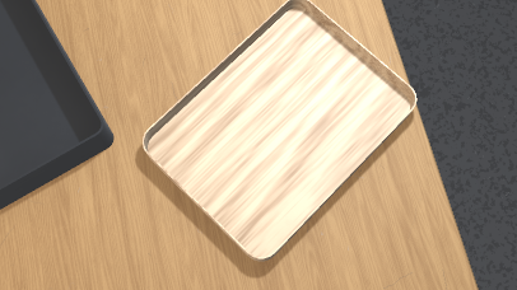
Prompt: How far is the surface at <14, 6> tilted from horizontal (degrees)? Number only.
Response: 0

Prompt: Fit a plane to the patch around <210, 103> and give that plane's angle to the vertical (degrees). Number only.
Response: 90

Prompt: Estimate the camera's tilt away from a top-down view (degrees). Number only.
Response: 16

